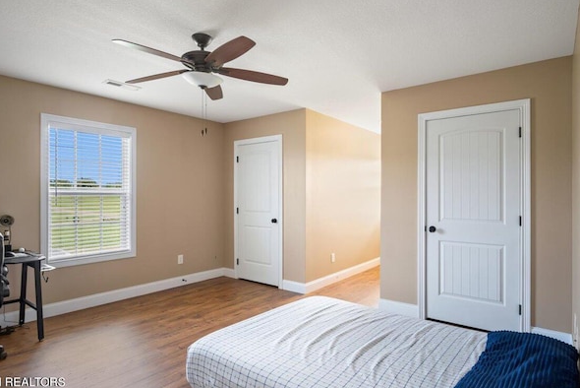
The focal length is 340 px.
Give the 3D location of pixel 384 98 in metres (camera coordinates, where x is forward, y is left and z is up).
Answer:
(3.82, -1.08, 1.08)

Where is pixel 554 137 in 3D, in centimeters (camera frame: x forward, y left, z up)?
(290, -228, 49)

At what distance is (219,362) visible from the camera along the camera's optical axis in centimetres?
190

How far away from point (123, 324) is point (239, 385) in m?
2.22

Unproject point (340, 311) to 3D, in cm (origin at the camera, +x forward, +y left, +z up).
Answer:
(256, -38, -89)

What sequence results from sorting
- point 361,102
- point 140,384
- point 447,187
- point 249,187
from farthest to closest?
point 249,187
point 361,102
point 447,187
point 140,384

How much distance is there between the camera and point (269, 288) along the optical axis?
484cm

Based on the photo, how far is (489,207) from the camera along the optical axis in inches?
127

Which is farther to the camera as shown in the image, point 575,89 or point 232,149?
point 232,149

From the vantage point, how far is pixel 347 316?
8.06 feet

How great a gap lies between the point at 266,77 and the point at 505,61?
7.05 feet

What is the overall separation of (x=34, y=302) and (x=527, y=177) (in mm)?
4967

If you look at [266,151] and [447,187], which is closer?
[447,187]

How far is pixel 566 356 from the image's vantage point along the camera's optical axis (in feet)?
5.22

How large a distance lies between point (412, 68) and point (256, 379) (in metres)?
2.86

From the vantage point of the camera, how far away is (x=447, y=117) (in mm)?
3427

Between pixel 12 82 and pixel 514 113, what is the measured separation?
4882 millimetres

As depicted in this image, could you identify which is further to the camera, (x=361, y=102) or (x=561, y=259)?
(x=361, y=102)

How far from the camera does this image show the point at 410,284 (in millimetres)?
3647

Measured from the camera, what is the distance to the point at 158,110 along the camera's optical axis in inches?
184

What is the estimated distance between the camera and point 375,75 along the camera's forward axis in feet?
10.9

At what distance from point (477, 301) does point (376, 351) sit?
1.89 metres

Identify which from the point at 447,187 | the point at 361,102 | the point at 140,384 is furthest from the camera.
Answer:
the point at 361,102
